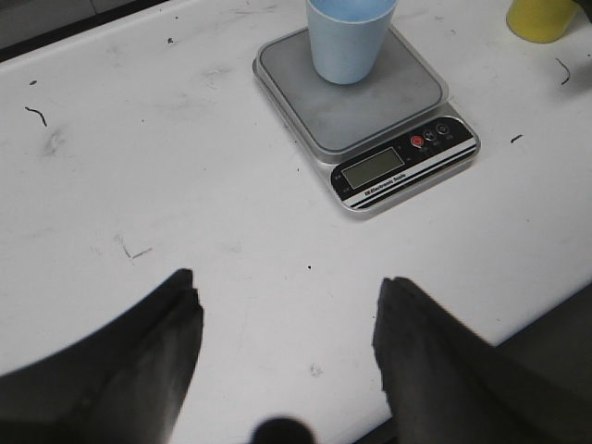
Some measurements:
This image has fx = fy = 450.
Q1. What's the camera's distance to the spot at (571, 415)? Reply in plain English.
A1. The spot at (571, 415) lies at roughly 64 mm from the camera.

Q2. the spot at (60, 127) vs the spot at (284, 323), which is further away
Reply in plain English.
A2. Of the pair the spot at (60, 127) and the spot at (284, 323), the one farther out is the spot at (60, 127).

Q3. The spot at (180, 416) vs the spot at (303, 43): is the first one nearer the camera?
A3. Yes

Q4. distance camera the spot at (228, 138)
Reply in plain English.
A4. The depth of the spot at (228, 138) is 442 mm.

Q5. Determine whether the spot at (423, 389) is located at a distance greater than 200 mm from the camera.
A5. No

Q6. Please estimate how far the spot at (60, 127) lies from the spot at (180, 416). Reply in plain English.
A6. The real-world distance between the spot at (60, 127) and the spot at (180, 416) is approximately 297 mm.

